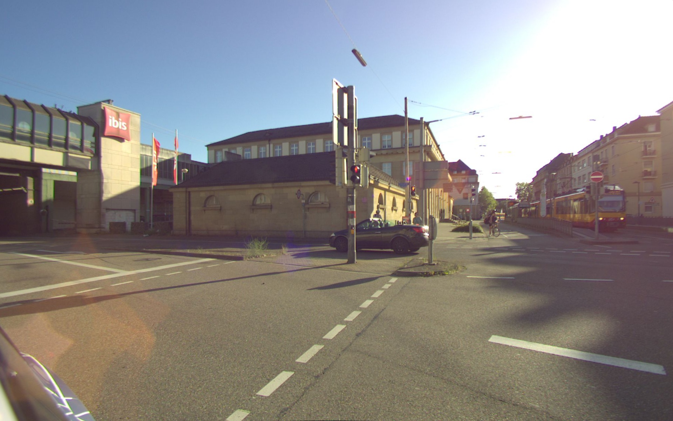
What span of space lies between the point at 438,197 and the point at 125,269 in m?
55.3

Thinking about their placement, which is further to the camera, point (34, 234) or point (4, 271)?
point (34, 234)

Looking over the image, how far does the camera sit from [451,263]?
8.84 m

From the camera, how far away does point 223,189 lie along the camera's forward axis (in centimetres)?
2490

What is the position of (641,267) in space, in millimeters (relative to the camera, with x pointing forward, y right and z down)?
(8550, 7600, 1387)

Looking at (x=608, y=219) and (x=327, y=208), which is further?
(x=608, y=219)

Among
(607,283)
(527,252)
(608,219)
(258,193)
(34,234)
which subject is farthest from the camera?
(34,234)

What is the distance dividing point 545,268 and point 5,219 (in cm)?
4435

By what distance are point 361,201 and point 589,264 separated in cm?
1307

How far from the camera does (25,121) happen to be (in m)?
27.9

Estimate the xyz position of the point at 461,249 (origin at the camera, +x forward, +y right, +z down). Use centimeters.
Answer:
(1416, 526, 160)

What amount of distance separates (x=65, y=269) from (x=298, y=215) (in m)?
14.0

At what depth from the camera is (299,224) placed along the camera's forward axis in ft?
74.9

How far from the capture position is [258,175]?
982 inches

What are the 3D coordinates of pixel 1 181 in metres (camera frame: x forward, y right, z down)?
(34.08, -32.11, -2.67)

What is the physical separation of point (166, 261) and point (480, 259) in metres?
9.92

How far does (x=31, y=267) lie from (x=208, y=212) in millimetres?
14850

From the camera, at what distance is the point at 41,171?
3323 cm

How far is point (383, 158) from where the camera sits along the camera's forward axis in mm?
47521

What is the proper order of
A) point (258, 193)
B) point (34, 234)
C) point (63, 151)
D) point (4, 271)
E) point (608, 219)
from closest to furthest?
point (4, 271), point (258, 193), point (608, 219), point (63, 151), point (34, 234)

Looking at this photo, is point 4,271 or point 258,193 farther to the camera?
point 258,193

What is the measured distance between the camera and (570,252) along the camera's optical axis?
41.5 ft

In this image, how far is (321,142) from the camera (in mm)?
51352
